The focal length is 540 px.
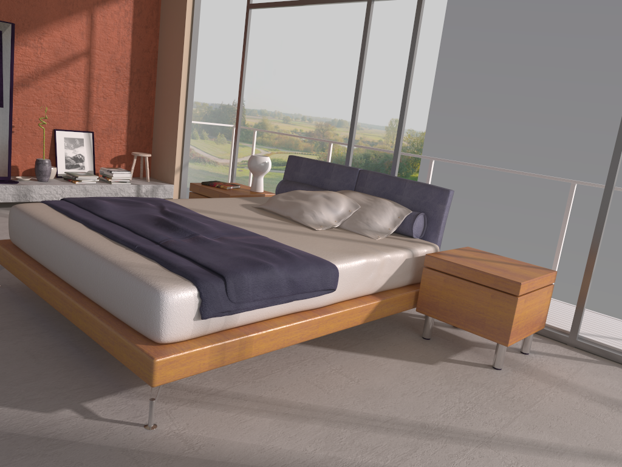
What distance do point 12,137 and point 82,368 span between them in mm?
4289

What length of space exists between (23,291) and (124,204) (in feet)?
2.74

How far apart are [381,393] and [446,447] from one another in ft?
1.55

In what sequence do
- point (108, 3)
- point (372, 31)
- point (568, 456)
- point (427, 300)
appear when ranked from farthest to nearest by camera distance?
point (372, 31), point (108, 3), point (427, 300), point (568, 456)

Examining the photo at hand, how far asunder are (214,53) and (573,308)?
20771 mm

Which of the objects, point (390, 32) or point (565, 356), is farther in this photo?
point (390, 32)

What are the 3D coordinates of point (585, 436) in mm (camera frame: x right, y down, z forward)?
(1311, 969, 2569)

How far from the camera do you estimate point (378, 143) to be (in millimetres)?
24091

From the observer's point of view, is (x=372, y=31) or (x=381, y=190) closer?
(x=381, y=190)

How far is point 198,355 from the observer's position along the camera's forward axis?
229 cm

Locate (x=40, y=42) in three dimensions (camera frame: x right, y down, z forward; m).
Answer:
(-2.95, -2.08, 5.87)

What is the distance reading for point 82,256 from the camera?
263cm

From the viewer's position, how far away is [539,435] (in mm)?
2532

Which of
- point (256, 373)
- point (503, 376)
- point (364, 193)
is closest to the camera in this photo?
point (256, 373)

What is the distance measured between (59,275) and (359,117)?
21831 mm

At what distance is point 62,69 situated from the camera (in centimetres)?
610

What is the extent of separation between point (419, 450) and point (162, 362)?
114 centimetres

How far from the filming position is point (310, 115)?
77.0 ft

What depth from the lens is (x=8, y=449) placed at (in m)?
1.97

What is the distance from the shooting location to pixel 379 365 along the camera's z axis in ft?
10.0

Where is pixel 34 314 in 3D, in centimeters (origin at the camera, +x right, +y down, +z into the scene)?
(-161, 47, 315)

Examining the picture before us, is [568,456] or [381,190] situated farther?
[381,190]

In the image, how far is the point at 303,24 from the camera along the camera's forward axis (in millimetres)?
22611
